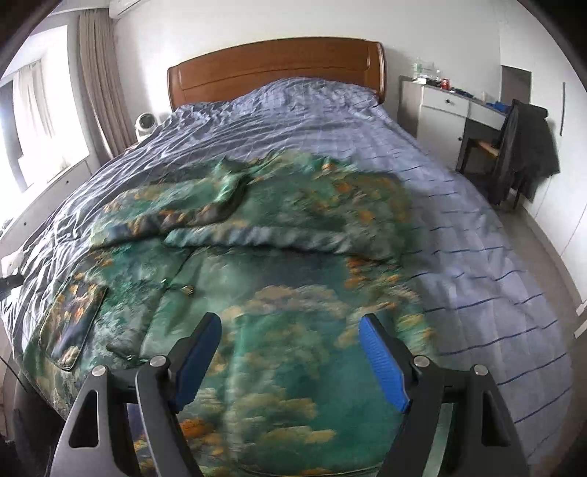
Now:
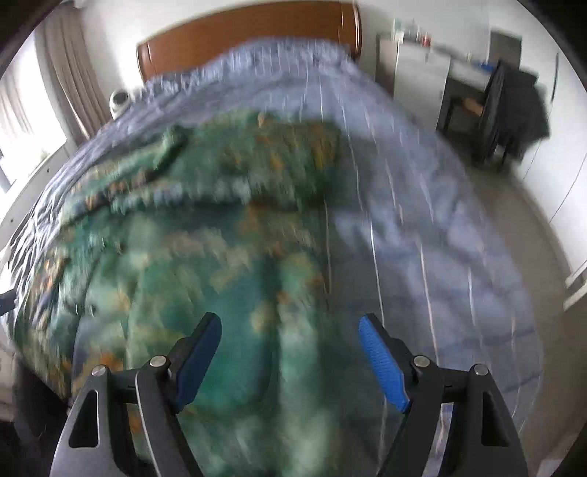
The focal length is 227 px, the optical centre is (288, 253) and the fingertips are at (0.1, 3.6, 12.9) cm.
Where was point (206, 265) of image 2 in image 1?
[325, 322]
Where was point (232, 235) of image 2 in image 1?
[341, 288]
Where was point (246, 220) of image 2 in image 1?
[348, 272]
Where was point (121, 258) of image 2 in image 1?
[194, 303]
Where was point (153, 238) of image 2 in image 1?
[239, 284]
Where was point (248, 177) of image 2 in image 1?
[341, 226]
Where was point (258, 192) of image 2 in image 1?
[351, 243]
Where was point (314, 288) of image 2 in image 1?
[431, 340]
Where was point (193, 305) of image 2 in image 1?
[317, 366]
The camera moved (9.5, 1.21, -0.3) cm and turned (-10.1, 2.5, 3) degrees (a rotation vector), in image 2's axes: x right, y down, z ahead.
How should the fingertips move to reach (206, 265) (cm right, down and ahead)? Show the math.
Match in image 1: (325, 322)
Lens distortion: small
With the camera's turn undone = (325, 322) rotated by (10.1, -2.5, -3) degrees = (316, 278)
Parallax in x = 316 - 206 = 110 px
Pixels from centre = 316 - 288 = 28 px
Depth = (focal length * move right - pixels from centre * move ahead) / parallax = (227 * 9.5 - 28 * (-0.3)) / 110 = (2156.5 - (-8.4)) / 110 = 2164.9 / 110 = 19.7 cm
Right of the camera: about -7.5 cm
Down from the camera: about 1.1 cm
Offset = (right, down, depth) - fingertips = (-7.5, 1.1, 19.7) - (0.1, 3.6, 12.9) = (-7.6, -2.5, 6.8) cm
Would the fingertips close on that exact spot? no
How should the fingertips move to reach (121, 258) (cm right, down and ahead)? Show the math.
Match in image 1: (194, 303)
Lens distortion: too large to triangulate
Depth: about 21.1 cm
Right of the camera: about -19.2 cm
Down from the camera: about 0.6 cm
Offset = (right, down, depth) - fingertips = (-19.2, 0.6, 21.1) - (0.1, 3.6, 12.9) = (-19.3, -3.0, 8.2) cm
Would the fingertips close on that exact spot? no
